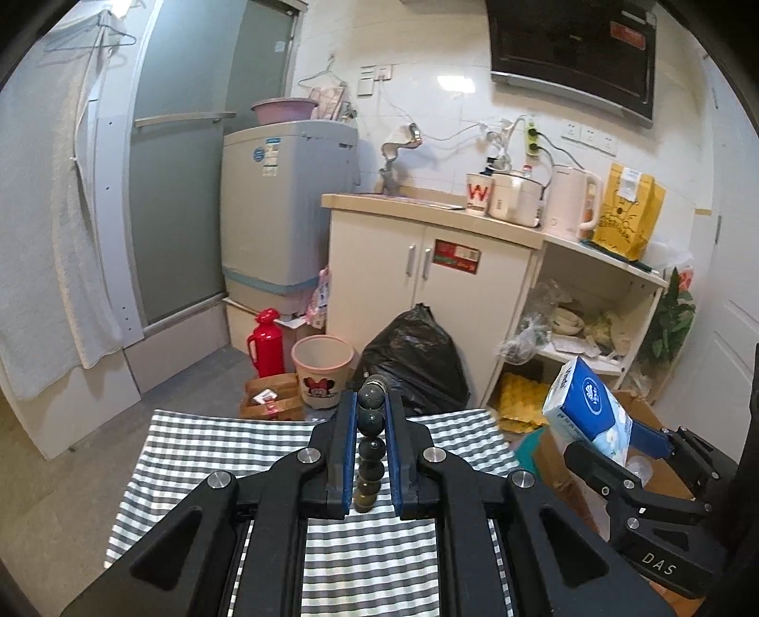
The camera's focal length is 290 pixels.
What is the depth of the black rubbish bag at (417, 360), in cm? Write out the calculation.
Real size ≈ 34.4 cm
Edges: (373, 339), (467, 385)
Apparent size = √((467 - 373)² + (385 - 339)²) = 105 px
Depth = focal length · real size / apparent size = 290 · 34.4 / 105 = 95.0 cm
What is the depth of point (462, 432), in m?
0.43
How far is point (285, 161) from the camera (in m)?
0.88
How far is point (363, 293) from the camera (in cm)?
105.9
